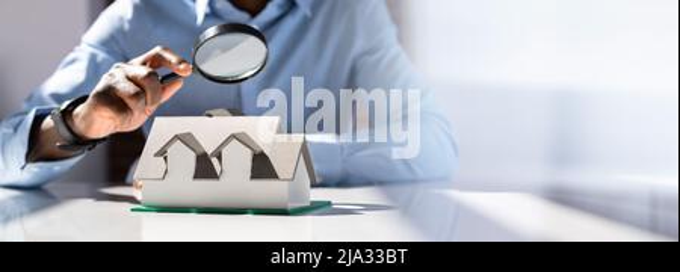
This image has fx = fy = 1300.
[request] how far is the house model located at 224,163 from the surface at 268,163 in real life
A) 0.05 m B) 0.10 m
[reply] A) 0.05 m
[request] Report the depth value at the house model located at 224,163.
A) 1.34 m B) 2.58 m
[reply] A) 1.34 m
[request] distance from camera to the surface at 380,177?
A) 3.67 m B) 1.82 m
[reply] B) 1.82 m
